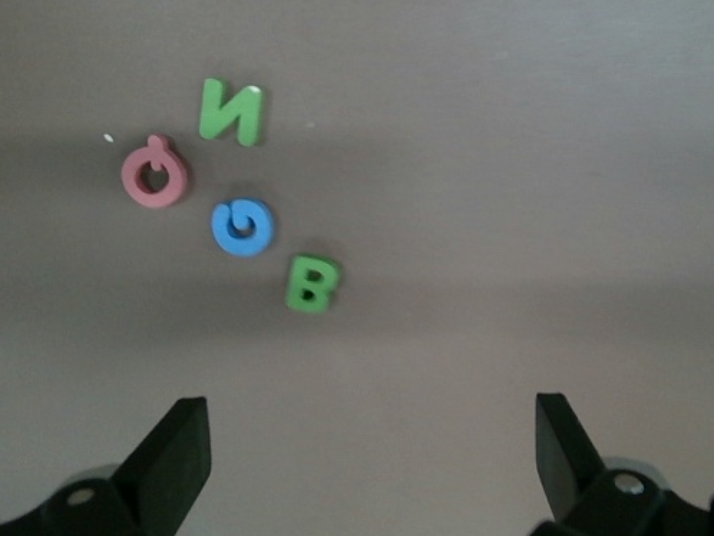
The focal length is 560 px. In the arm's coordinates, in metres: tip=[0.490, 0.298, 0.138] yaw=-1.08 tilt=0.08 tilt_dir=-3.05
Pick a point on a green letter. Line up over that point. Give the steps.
Green letter: at (244, 108)
Spot straight below the gripper: (395, 260)
Gap right in the picture ≈ -0.075 m
Gap up in the picture ≈ 0.084 m
Picture right, in the arm's axes = (cos(yaw), sin(yaw)) = (cos(-1.08), sin(-1.08)) = (0.471, -0.882)
Picture up, in the arm's axes = (-sin(yaw), cos(yaw)) = (0.882, 0.471)
Move = gap right · picture right + gap up · picture up = -0.075 · (0.471, -0.882) + 0.084 · (0.882, 0.471) = (0.039, 0.106) m
Goal = tip + move = (0.490, 0.298) + (0.039, 0.106) = (0.529, 0.404) m
Length of the move = √(0.039² + 0.106²) = 0.113 m
Already lined up (within 0.02 m)? 0.113 ≥ 0.02, so no
